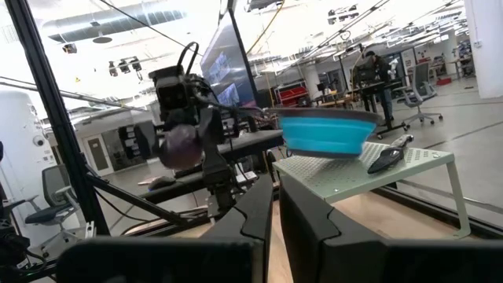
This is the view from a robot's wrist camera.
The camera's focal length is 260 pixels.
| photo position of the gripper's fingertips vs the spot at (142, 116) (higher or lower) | lower |
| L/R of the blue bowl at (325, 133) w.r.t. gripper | right |
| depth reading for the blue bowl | 42.4 centimeters |
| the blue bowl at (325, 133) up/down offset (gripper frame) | down 7.7 centimeters |
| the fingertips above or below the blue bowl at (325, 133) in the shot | below |
